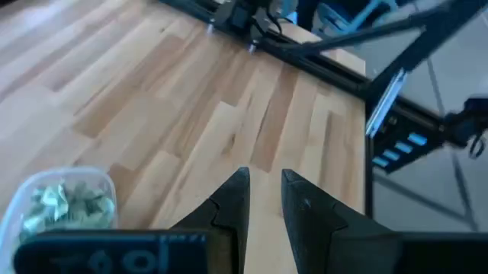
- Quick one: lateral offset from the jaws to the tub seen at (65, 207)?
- left by 201 mm
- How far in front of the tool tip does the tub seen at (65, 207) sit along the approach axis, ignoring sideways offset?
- about 121 mm
